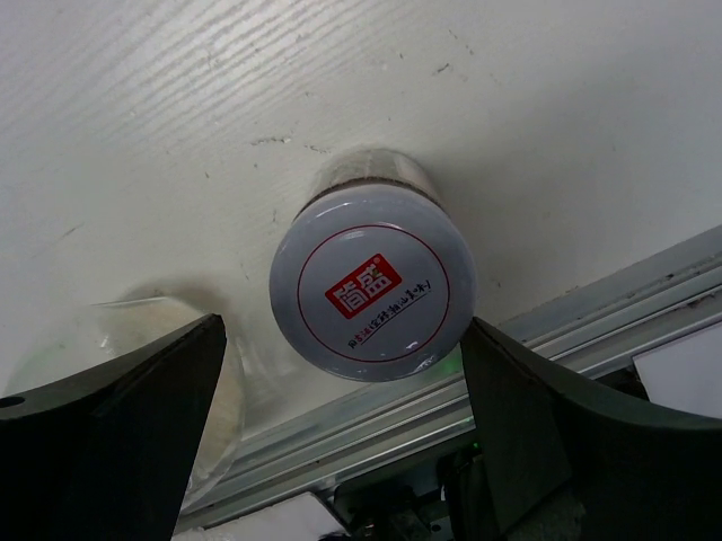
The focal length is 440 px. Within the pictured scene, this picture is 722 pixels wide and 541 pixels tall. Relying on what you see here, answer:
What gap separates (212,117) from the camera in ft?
0.657

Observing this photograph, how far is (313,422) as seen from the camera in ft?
0.889

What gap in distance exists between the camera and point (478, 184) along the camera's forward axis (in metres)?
0.209

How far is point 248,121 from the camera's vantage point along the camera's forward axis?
0.658 feet

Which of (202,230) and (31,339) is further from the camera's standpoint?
(31,339)

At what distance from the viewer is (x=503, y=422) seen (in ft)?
0.350

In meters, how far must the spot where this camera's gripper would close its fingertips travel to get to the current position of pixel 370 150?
0.093

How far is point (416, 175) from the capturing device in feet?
0.572

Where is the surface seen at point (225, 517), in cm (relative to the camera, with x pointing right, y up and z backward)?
(-9.3, -16.4, -29.7)

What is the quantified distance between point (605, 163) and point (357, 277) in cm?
14.8

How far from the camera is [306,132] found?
0.202 m

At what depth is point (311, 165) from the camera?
0.681 ft

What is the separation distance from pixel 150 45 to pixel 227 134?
4.7cm

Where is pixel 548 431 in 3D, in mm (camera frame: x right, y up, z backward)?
(35, -29, -81)

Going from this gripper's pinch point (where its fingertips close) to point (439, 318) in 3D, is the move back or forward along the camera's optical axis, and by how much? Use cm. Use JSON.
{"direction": "back", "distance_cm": 2.0}

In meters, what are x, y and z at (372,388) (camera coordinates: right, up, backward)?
(0.007, -0.065, -0.260)

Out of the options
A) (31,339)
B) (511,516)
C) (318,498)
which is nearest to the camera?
(511,516)

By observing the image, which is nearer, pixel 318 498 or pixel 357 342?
pixel 357 342

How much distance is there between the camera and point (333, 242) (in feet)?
0.399

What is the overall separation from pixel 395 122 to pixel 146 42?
113mm

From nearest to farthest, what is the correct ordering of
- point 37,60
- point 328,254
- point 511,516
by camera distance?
point 511,516, point 328,254, point 37,60

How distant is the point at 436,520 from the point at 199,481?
165mm

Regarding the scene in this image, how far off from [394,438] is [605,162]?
19.4 cm

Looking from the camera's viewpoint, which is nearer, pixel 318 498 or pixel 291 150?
pixel 291 150

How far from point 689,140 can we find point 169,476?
0.797 ft

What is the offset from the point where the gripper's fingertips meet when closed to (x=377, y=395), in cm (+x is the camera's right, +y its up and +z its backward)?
(1.6, -5.4, -11.3)

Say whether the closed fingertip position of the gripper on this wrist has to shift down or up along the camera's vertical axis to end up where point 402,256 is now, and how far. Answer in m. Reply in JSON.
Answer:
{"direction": "up", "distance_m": 0.022}
